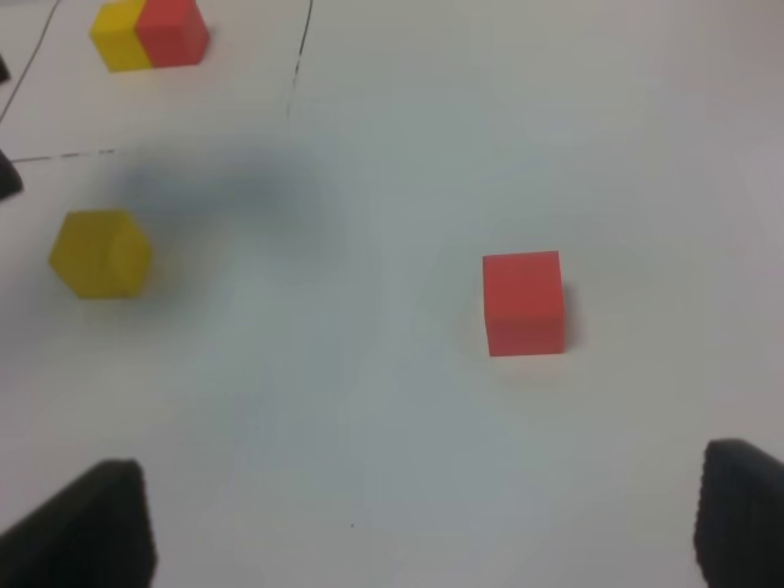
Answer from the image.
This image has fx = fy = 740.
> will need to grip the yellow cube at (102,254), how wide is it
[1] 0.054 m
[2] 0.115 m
1
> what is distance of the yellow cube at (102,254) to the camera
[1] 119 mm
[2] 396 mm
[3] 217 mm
2
